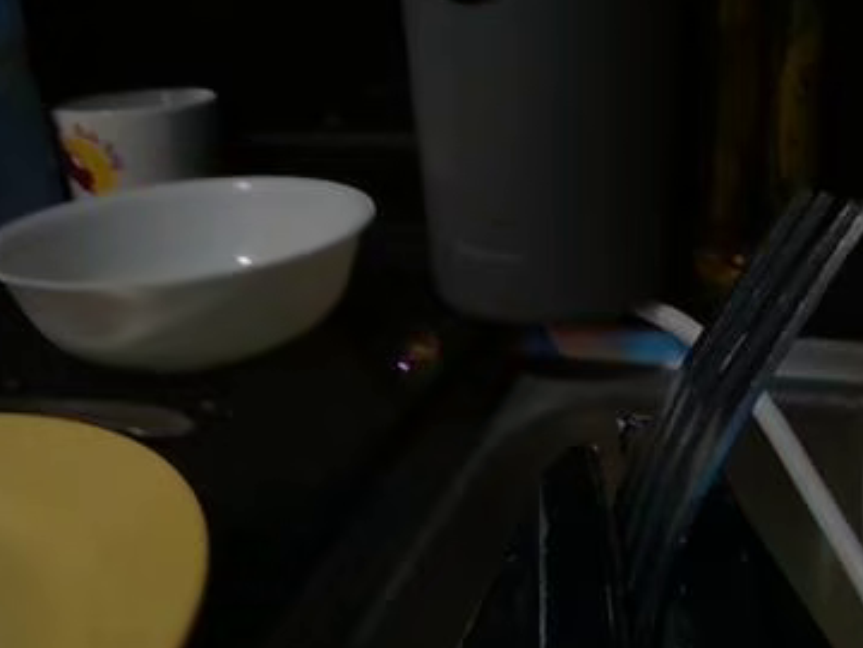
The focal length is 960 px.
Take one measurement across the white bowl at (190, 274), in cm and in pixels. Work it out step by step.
Actual span ≈ 12.5 cm
Opposite edges: (18, 299), (355, 251)
Span in pixels = √((355 − 18)² + (299 − 251)²) = 340 px
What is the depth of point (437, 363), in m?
0.390
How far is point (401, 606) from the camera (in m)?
0.305
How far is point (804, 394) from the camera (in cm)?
40.3
